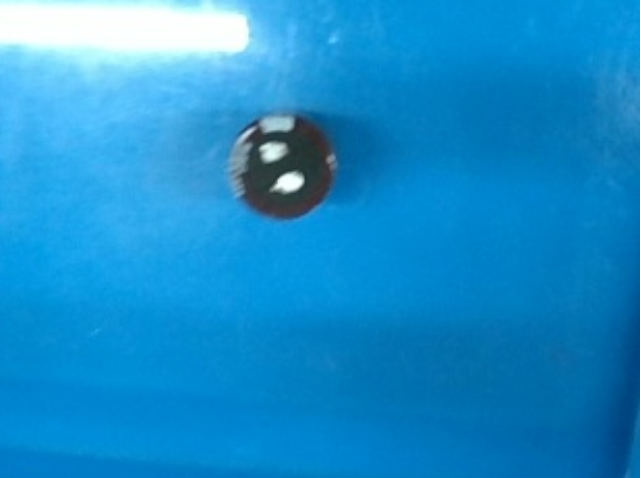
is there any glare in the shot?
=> Yes, near the top left
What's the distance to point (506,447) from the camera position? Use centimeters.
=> In camera coordinates, point (506,447) has a depth of 29.7 centimeters.
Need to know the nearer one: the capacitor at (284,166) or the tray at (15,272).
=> When the capacitor at (284,166) and the tray at (15,272) are compared by distance to the camera, the closer is the capacitor.
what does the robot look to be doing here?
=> Probably picking up or placing a small part
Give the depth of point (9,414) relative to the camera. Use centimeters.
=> Relative to the camera, point (9,414) sits at a depth of 29.7 centimeters.
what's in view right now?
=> A small dark reddish round part with two silvery spots, on a glossy blue surface with a bright white light reflection.
